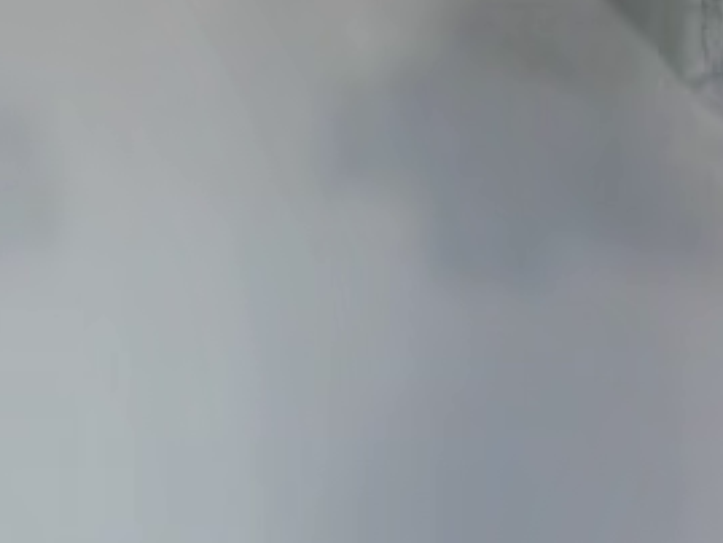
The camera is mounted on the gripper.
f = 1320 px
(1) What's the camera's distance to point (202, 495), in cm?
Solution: Looks like 27.1cm.
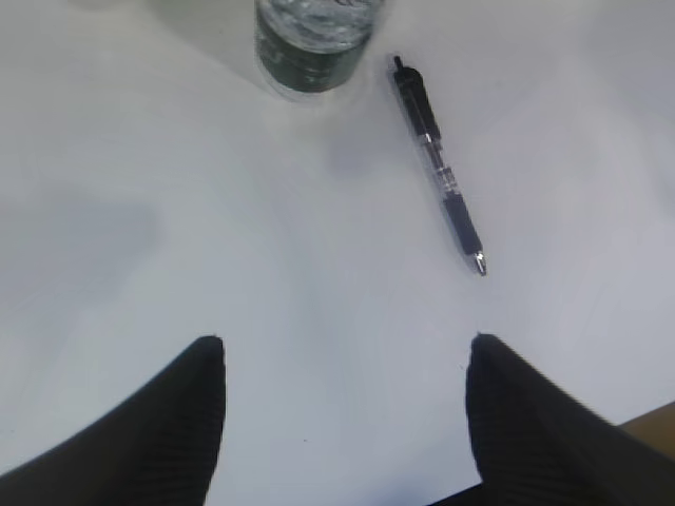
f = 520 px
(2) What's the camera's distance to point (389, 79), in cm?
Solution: Looks like 32.0cm.
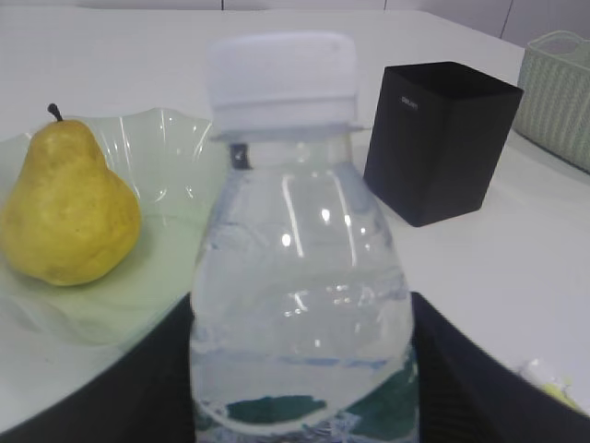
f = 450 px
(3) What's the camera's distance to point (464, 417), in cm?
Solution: Looks like 7.4cm.
